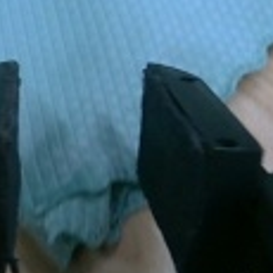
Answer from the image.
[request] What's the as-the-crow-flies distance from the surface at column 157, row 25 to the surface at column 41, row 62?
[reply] 3.3 cm or so.
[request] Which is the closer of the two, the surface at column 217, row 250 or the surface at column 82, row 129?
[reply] That would be the surface at column 217, row 250.
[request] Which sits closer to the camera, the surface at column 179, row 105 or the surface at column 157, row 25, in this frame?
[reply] The surface at column 179, row 105 is nearer.
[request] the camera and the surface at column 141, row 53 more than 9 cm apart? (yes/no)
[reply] Yes.
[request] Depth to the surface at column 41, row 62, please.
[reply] About 12.7 cm from the camera.
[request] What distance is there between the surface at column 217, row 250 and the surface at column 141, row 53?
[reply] roughly 6.8 cm
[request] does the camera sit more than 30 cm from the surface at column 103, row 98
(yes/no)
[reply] No.
